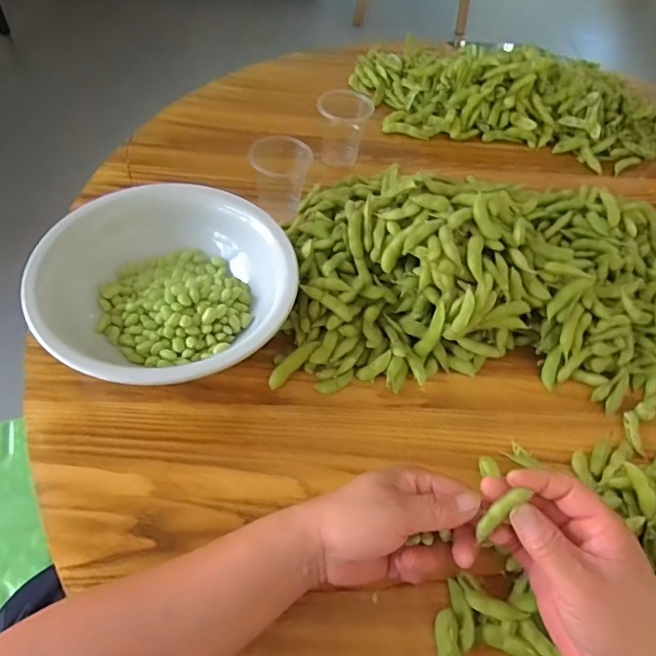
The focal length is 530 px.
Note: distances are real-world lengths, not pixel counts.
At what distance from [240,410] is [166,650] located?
0.642 ft

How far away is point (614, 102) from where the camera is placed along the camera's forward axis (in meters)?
0.764

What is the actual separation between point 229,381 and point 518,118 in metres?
0.548

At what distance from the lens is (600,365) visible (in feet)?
1.614

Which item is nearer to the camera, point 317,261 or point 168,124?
point 317,261

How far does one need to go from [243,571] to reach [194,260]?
0.308 metres

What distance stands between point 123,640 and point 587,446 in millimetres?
382

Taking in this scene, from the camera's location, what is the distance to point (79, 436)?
1.401 feet

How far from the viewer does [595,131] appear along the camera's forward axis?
2.396 feet

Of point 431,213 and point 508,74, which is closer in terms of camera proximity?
point 431,213

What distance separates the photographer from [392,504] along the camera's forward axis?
0.327m

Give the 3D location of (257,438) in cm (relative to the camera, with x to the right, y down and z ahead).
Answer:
(-5.9, 9.3, 44.4)

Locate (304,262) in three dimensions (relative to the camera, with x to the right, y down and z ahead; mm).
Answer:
(-22, -61, 489)

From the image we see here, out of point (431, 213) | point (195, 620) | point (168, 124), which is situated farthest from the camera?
point (168, 124)

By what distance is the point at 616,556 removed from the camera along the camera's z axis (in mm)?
303

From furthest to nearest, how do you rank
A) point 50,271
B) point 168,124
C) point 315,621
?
point 168,124 > point 50,271 > point 315,621

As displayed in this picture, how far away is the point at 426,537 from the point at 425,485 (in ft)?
0.116

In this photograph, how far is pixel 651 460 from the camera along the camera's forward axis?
46.5cm

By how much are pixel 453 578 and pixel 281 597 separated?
0.440ft

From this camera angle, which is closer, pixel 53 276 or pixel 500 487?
pixel 500 487

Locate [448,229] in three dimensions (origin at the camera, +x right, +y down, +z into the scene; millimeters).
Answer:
(107, -87, 466)

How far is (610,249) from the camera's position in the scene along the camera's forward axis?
562 mm

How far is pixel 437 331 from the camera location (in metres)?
0.469
